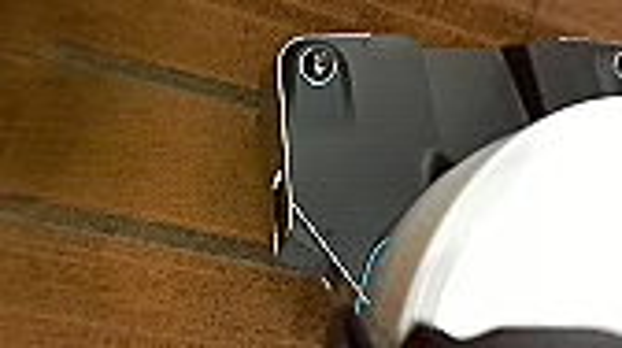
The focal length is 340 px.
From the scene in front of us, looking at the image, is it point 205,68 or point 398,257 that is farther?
point 205,68

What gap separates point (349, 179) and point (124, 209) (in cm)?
47.3

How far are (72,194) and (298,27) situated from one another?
23.03 inches

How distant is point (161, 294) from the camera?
2.145 feet

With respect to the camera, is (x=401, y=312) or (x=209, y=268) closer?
(x=401, y=312)

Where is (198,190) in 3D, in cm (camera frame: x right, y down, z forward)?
(-23.1, 3.4, 68.8)

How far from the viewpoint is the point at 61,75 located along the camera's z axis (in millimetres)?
673

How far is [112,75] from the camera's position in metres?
0.69

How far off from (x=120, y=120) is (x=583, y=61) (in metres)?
0.85

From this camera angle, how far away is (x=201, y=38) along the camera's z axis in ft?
2.39

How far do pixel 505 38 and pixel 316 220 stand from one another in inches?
31.35

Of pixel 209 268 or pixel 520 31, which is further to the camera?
pixel 520 31

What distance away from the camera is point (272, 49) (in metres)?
0.75

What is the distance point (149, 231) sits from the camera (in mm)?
664

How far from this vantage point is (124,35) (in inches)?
27.70

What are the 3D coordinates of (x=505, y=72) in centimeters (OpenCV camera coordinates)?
(33.2, -17.4, 57.3)

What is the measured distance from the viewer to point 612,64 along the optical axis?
56.7 centimetres
